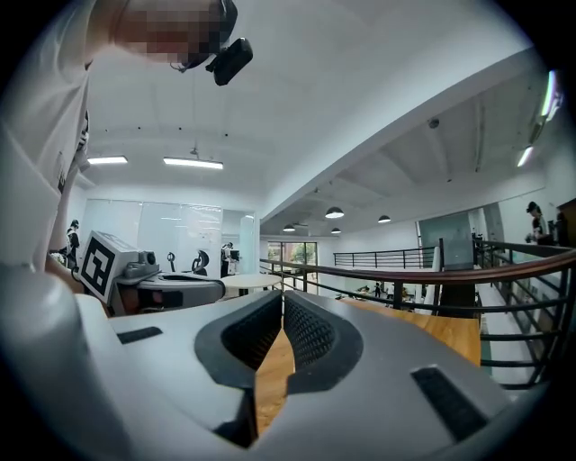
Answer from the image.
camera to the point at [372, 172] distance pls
The depth is 375.7 centimetres.
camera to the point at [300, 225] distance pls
The depth is 622.9 centimetres.
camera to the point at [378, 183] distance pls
The depth is 432.8 centimetres.
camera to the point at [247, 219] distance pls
The depth is 404.6 centimetres.
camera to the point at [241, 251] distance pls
The depth is 418.6 centimetres.
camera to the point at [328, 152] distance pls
The depth is 145.7 centimetres.
